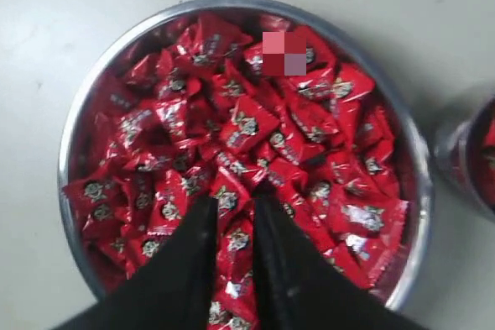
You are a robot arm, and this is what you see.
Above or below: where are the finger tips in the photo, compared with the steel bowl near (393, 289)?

above

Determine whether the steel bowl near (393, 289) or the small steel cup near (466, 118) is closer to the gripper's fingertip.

small steel cup

